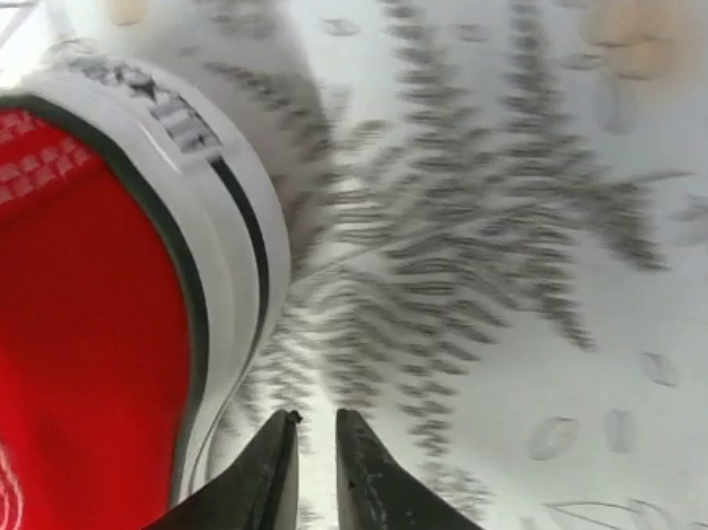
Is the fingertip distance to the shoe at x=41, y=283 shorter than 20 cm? Yes
